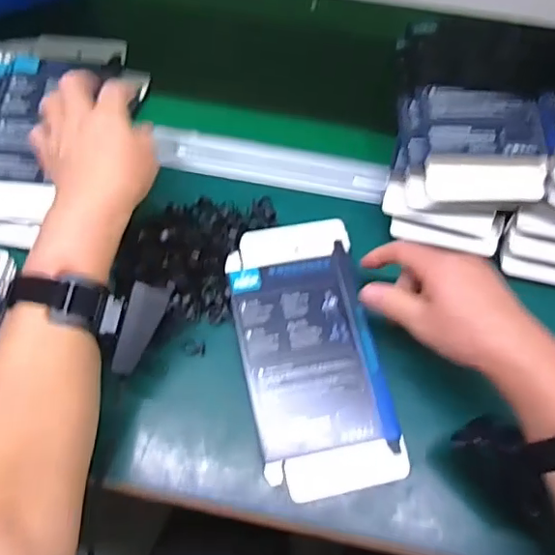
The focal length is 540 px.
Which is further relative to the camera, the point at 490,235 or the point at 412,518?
the point at 490,235

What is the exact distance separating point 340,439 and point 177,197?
0.259 metres

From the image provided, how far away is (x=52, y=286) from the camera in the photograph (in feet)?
1.191

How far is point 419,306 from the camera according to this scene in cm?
37.6

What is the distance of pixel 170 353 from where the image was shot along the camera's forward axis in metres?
0.450

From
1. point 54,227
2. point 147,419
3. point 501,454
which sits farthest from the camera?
point 147,419

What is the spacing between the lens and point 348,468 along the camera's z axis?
16.03 inches

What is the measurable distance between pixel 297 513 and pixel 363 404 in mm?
96

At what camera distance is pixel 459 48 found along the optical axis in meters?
0.494

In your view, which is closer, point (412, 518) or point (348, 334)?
point (412, 518)

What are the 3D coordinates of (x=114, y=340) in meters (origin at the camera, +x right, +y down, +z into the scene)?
(-0.119, 0.046, 0.396)

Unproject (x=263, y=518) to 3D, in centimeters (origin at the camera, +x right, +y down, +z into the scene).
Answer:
(-1.0, 18.1, 40.1)

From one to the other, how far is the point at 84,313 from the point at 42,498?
117 mm

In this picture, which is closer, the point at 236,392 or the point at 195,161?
the point at 236,392

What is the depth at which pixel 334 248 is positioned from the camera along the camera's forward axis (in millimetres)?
477

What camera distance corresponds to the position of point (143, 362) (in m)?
0.444

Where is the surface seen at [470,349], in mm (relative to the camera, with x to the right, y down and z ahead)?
(128, 48, 355)

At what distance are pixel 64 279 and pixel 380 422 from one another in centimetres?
25.7

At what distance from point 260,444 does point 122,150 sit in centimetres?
24.9

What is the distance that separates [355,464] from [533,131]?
305 millimetres

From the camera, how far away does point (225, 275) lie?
0.464 meters

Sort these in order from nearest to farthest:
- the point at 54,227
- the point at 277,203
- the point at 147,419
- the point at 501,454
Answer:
the point at 501,454
the point at 54,227
the point at 147,419
the point at 277,203

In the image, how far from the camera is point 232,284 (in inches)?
18.09
